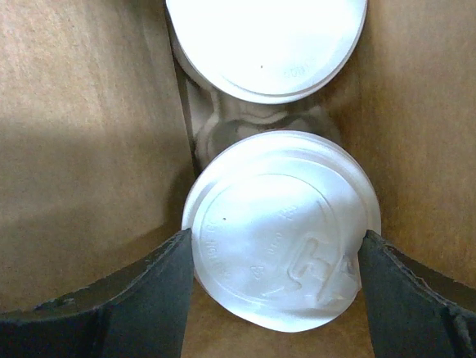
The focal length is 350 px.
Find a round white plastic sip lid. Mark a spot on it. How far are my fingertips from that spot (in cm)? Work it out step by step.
Where the fingertips would meet: pixel (277, 237), depth ≈ 15.0 cm
Round white plastic sip lid: pixel (281, 208), depth ≈ 13.8 cm
Forward = object depth - fingertip depth = 13.8 - 15.0 = -1.2 cm
Right of the fingertips ≈ 0.2 cm
Down from the fingertips ≈ -1.3 cm
Straight-line distance = √(forward² + right² + down²) = √((-1.2)² + 0.2² + (-1.3)²) = 1.8 cm
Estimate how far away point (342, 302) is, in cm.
15.3
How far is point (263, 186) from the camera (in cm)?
13.4
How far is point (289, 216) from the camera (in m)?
0.14
